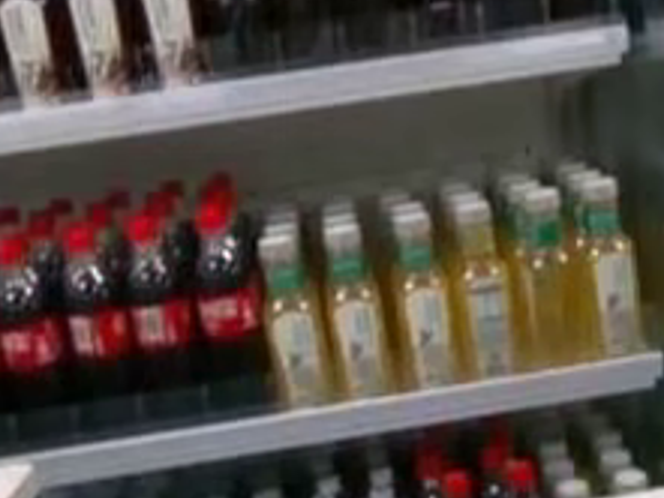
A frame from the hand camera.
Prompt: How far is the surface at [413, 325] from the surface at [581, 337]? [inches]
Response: 7.7

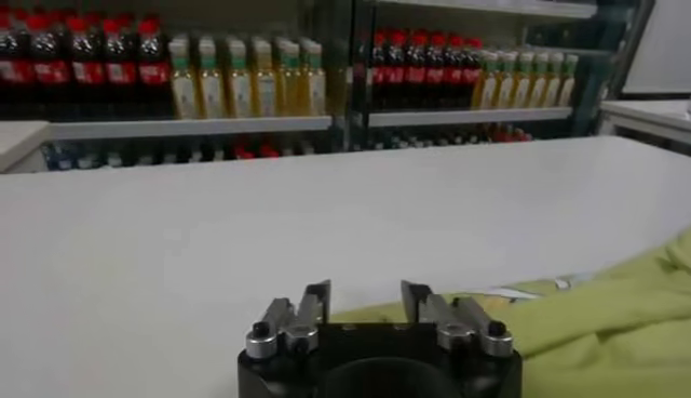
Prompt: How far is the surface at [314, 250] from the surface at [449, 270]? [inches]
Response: 5.2

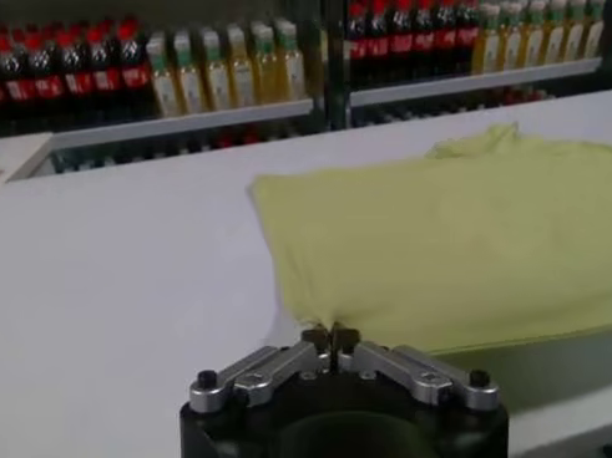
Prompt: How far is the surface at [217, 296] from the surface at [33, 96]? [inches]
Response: 39.2

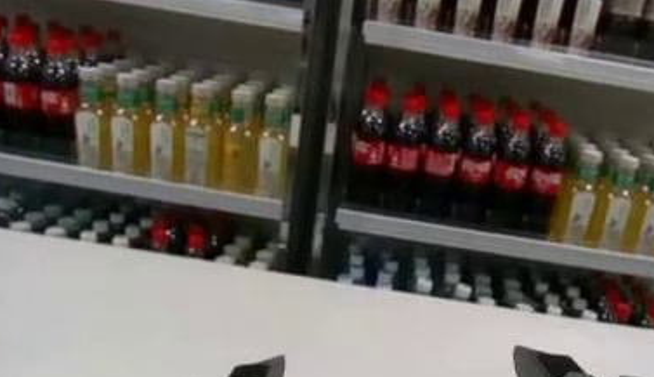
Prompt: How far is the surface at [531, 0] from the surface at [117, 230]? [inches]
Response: 38.7

